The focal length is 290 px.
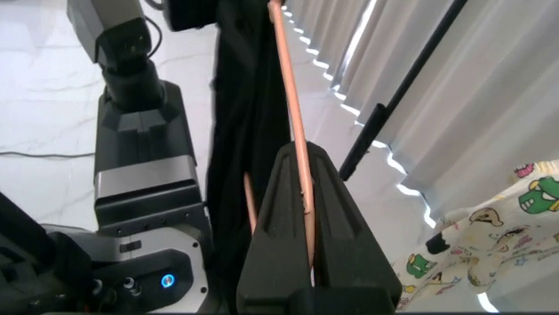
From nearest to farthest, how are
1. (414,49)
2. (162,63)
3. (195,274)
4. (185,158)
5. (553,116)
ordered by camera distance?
(195,274) → (185,158) → (553,116) → (414,49) → (162,63)

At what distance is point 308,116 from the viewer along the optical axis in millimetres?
1906

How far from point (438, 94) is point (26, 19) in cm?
250.2

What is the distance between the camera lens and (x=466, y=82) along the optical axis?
1.272 meters

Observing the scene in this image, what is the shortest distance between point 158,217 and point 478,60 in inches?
54.31

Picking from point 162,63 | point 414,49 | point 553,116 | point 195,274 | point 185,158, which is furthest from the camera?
point 162,63

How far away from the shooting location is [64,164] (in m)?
1.139

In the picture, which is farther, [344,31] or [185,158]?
[344,31]

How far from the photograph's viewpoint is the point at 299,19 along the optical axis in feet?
8.588

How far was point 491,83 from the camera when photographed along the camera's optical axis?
1.157m

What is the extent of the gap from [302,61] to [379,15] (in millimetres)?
782

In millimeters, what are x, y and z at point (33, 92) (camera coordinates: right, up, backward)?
(-1209, 316, -1378)

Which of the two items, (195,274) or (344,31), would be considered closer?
(195,274)

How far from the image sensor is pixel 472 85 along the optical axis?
1.250 meters

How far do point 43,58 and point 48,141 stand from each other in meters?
0.682

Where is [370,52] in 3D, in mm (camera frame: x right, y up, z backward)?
(562, 649, -1790)

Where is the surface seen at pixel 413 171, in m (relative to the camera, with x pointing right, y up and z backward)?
(0.724, -0.075, -1.560)

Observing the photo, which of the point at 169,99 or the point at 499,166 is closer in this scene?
the point at 169,99

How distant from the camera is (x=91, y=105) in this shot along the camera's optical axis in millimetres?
1369

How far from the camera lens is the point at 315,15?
92.28 inches

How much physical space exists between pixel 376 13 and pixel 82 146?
1.686m

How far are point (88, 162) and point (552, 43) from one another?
1763 mm

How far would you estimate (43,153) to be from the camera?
1158mm
